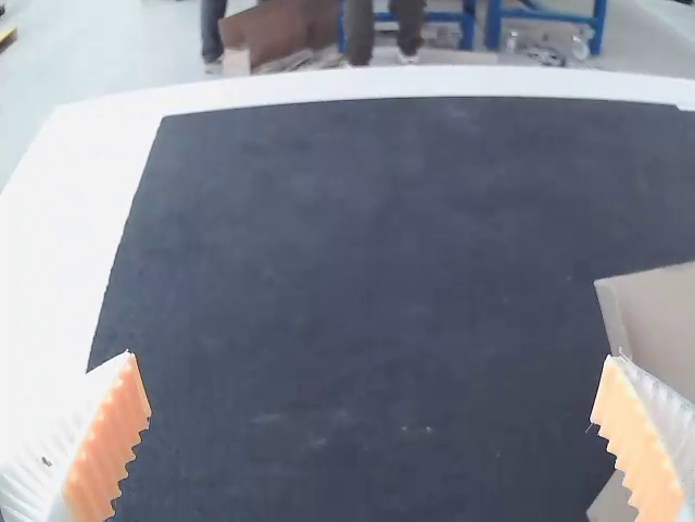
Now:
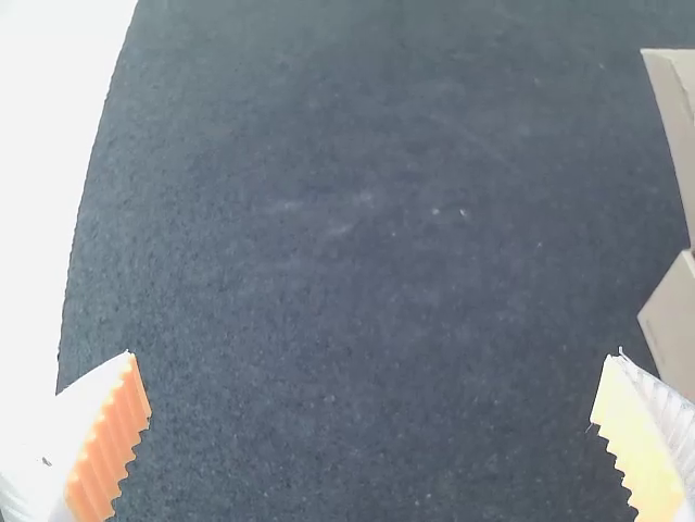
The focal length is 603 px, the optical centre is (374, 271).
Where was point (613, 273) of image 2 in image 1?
[564, 478]
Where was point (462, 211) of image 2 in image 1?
[428, 429]
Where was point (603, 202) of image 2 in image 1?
[559, 415]
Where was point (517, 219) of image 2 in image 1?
[478, 435]
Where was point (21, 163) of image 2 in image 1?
[26, 339]
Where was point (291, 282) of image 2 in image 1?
[274, 487]
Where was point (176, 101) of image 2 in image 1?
[171, 307]
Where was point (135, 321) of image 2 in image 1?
[134, 505]
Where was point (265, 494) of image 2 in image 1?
out of view
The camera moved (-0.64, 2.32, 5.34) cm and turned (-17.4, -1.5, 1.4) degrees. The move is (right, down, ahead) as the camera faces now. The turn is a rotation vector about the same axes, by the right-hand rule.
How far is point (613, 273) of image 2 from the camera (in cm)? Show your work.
In image 1: (564, 478)
Lens distortion: too large to triangulate
Depth ≈ 40.4 cm
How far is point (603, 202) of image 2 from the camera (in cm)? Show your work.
In image 1: (559, 415)
Lens distortion: too large to triangulate
Depth ≈ 43.5 cm
